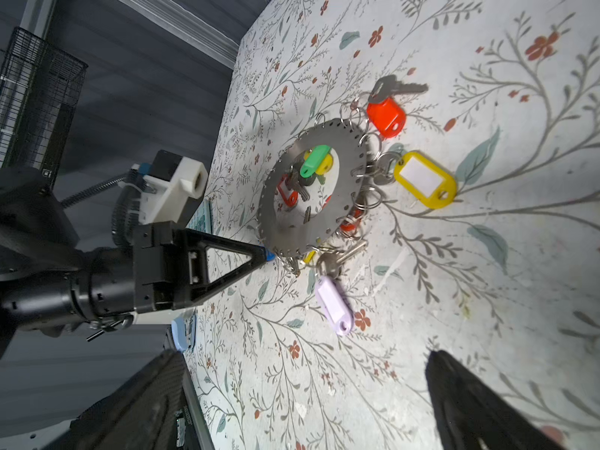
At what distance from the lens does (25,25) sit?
0.490 m

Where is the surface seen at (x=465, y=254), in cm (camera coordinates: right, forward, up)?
(9.2, 13.8, -1.5)

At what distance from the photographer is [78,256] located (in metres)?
0.217

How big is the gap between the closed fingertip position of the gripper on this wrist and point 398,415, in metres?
0.101

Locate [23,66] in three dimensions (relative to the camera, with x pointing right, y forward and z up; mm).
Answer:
(-529, 485, 285)

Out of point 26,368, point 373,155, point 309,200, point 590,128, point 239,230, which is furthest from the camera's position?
point 26,368

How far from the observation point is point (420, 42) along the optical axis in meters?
0.190

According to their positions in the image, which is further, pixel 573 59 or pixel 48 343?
pixel 48 343

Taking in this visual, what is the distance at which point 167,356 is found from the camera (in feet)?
0.285

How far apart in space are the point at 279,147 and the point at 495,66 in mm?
254

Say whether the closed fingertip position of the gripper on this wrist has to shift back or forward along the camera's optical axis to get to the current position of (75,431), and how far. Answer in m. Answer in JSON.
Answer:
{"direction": "back", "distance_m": 0.035}

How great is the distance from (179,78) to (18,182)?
59.5cm

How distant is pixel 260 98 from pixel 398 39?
29.6 cm

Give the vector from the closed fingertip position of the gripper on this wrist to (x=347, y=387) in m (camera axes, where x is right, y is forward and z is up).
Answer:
(0.034, 0.090, -0.062)

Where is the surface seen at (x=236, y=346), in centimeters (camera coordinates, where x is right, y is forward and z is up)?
(-8.4, 34.0, -15.0)

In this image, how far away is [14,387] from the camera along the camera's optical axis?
1.760 feet

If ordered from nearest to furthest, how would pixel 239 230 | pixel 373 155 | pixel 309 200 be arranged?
pixel 373 155 < pixel 309 200 < pixel 239 230

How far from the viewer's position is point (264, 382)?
27.2 centimetres

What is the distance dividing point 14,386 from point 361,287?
0.767m

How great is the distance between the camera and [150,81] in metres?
0.625

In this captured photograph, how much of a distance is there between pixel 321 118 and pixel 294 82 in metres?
0.110

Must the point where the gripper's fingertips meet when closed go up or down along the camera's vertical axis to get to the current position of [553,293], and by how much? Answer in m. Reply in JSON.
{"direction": "up", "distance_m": 0.021}

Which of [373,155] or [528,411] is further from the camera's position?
[373,155]

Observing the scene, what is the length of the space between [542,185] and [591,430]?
9.3cm

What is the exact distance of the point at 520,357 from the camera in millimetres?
113

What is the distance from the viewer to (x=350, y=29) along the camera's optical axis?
26.7 cm

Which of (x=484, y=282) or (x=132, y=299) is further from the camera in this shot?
(x=132, y=299)
